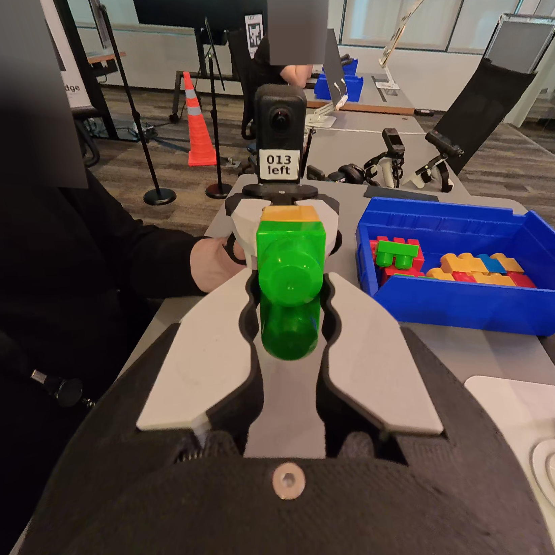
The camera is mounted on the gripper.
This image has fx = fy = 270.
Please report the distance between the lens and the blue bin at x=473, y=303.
35.1 centimetres

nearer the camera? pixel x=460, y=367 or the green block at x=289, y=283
The green block at x=289, y=283

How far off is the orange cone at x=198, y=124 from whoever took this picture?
256.8 centimetres

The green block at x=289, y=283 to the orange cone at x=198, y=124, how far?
290.4 centimetres

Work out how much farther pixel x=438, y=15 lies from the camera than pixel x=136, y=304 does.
334.4 centimetres

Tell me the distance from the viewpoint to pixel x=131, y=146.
310.7 centimetres

